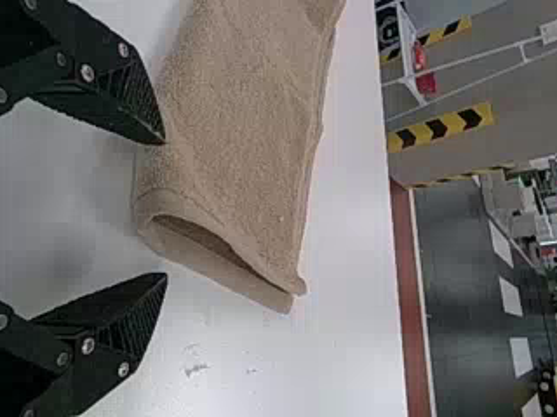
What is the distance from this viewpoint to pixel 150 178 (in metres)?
0.223

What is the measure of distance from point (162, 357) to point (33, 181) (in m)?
0.117

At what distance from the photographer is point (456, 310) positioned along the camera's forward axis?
3.590 metres

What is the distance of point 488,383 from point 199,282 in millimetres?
4827

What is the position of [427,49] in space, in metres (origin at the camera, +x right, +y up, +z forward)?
(0.950, 1.017, 2.339)

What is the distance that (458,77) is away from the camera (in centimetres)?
214.9

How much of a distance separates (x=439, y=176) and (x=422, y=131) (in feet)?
2.213

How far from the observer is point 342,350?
370 mm

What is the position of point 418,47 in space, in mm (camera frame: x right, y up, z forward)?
(814, 936, 2132)

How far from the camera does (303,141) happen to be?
0.365 m

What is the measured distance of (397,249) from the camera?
2.689 m

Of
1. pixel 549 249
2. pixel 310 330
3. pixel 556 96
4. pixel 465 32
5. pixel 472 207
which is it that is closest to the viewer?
pixel 310 330

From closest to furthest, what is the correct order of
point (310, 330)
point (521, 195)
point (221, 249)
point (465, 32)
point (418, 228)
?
point (221, 249)
point (310, 330)
point (465, 32)
point (418, 228)
point (521, 195)

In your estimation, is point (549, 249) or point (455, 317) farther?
point (549, 249)

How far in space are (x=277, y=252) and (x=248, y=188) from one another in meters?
0.057

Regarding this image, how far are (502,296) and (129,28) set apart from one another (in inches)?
265.43

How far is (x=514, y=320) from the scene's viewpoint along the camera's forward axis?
246.02 inches

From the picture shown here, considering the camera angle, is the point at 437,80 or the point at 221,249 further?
the point at 437,80

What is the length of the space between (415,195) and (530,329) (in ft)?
21.445

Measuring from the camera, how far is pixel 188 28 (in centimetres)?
29.1

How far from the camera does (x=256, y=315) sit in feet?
0.963

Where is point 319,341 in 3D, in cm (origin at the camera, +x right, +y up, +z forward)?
(3.8, -12.3, 34.7)

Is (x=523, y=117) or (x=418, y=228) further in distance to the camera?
(x=418, y=228)
